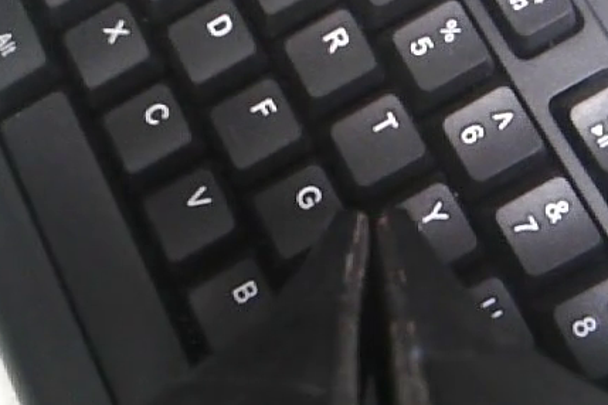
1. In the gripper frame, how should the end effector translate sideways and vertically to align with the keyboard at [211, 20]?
Left 1.2 in and up 1.6 in
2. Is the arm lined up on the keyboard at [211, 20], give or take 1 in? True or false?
False
